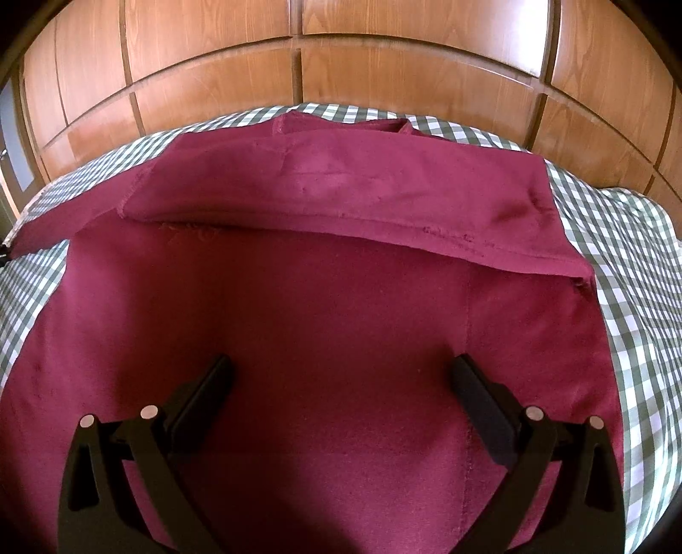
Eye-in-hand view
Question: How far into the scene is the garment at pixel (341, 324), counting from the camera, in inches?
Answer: Close to 5 in.

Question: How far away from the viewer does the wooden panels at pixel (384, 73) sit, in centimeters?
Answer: I'd estimate 29 cm.

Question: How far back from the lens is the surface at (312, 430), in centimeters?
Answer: Looks like 10 cm.

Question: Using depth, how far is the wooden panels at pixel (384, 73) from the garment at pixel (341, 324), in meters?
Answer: I get 0.38 m.

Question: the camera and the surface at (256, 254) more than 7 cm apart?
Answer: yes

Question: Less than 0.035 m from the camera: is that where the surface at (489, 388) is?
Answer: no

